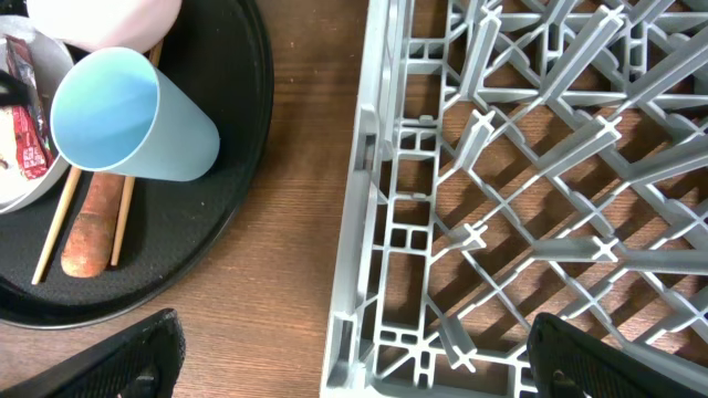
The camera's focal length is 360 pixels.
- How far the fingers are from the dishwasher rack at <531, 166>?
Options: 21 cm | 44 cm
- 21 cm
